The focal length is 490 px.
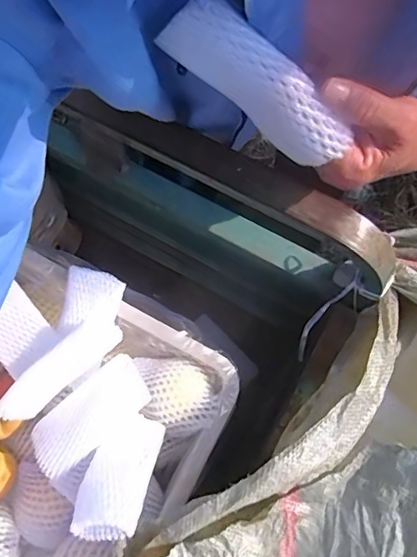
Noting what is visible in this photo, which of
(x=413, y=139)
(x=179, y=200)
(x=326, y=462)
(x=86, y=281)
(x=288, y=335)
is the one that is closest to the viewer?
(x=413, y=139)

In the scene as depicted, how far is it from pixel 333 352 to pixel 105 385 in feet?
0.84

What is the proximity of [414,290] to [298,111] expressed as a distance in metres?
0.31

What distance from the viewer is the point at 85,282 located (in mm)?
540

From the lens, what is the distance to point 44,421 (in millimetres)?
523

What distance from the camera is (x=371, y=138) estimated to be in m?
0.33

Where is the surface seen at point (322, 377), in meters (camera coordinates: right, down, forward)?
(0.125, 0.109, 0.550)

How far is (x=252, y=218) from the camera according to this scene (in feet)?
2.07

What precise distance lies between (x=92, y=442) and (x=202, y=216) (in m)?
0.32

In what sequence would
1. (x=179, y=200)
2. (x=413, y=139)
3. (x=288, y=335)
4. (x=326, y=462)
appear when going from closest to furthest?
(x=413, y=139) < (x=326, y=462) < (x=179, y=200) < (x=288, y=335)

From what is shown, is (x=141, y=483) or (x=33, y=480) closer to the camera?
(x=141, y=483)

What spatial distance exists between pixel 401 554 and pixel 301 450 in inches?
6.13

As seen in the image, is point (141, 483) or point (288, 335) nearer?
point (141, 483)

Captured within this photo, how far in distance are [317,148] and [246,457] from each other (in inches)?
21.93

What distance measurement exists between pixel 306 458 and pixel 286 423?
0.11 meters

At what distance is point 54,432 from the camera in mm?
510

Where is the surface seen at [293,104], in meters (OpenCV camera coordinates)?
(0.052, -0.106, 0.300)

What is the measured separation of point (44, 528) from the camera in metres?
0.54

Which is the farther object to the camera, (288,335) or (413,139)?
(288,335)

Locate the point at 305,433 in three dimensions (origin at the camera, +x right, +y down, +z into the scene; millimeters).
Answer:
(83, 133, 430)

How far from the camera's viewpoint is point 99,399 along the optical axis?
20.09 inches

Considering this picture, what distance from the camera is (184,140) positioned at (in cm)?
51.1

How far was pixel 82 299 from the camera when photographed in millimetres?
539
